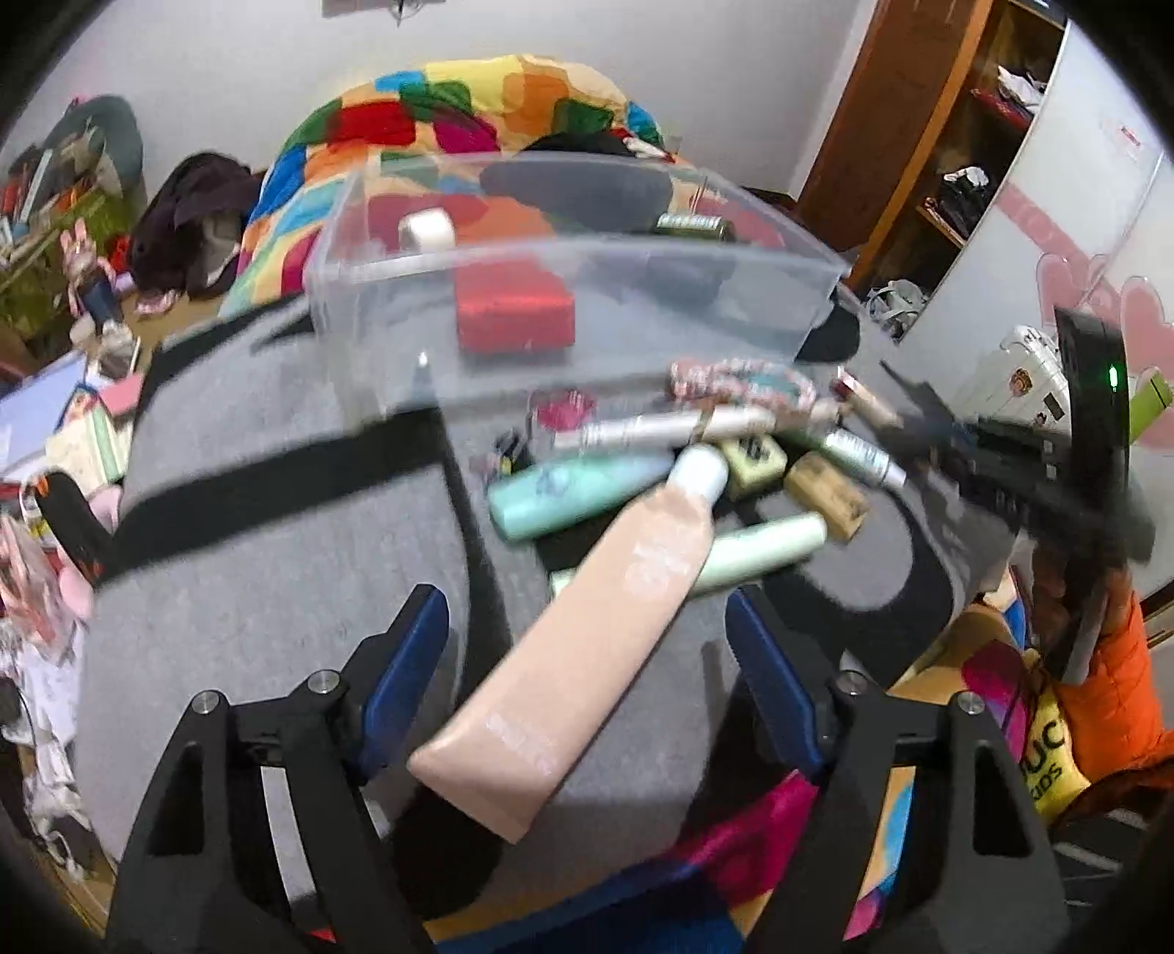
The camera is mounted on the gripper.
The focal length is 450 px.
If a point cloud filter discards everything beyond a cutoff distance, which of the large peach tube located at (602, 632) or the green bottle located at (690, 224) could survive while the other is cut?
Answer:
the large peach tube
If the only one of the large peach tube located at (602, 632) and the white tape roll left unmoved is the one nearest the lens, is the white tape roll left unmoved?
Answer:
no
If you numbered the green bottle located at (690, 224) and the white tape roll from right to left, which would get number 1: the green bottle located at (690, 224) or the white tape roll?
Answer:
the green bottle
